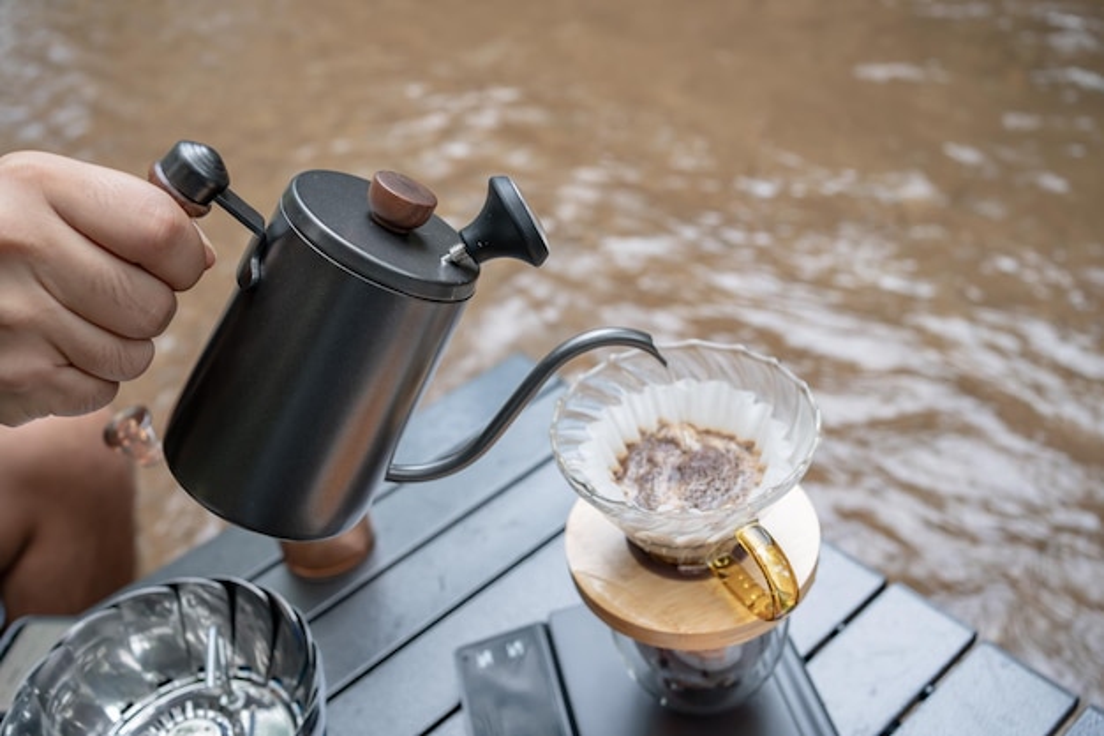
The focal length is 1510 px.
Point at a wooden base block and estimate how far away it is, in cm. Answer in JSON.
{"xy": [674, 593], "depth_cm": 65.2}
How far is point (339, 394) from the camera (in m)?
0.606
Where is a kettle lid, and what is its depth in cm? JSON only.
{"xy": [374, 240], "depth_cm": 59.1}
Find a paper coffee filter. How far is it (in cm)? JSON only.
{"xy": [686, 410], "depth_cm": 70.2}
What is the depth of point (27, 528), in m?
0.892
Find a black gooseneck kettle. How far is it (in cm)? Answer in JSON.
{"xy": [334, 343], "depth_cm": 59.6}
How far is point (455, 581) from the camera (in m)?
0.781
